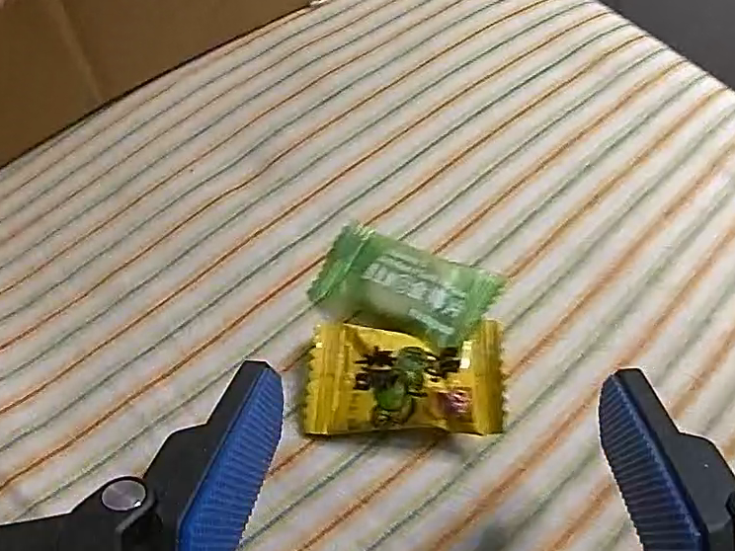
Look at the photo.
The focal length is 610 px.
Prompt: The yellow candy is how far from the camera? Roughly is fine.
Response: Roughly 6 inches

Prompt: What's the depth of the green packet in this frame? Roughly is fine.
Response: Roughly 6 inches

